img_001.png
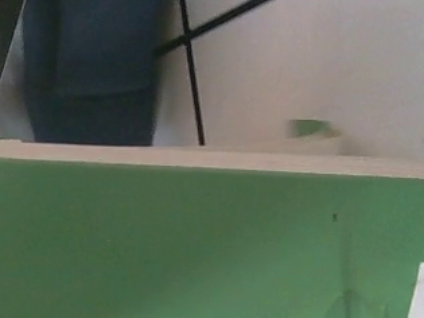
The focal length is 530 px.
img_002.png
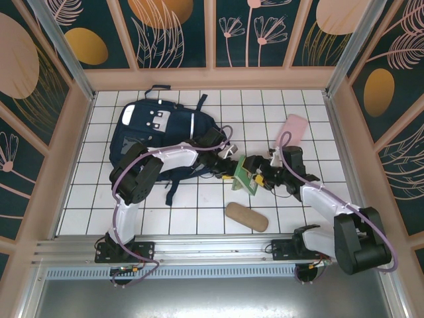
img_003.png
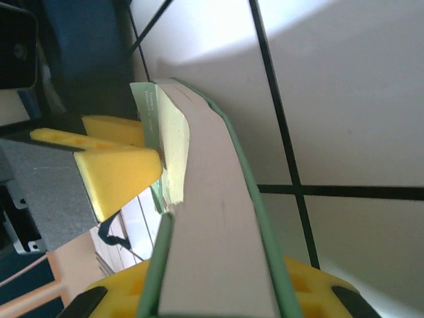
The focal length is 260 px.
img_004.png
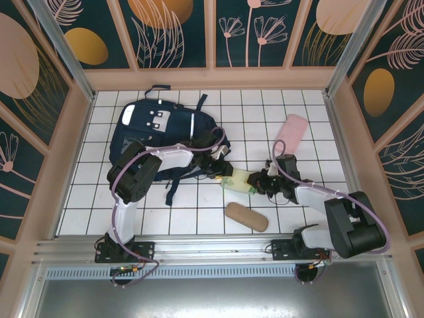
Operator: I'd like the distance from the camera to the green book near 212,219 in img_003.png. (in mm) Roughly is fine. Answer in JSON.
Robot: {"value_mm": 64}
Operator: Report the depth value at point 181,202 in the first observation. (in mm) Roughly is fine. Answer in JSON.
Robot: {"value_mm": 78}
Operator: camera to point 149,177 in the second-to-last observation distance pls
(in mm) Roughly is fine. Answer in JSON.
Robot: {"value_mm": 132}
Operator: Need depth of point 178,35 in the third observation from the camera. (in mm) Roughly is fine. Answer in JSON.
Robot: {"value_mm": 134}
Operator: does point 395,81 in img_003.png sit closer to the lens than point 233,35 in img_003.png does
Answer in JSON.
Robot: {"value": true}
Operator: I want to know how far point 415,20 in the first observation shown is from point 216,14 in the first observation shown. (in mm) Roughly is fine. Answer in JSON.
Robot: {"value_mm": 77}
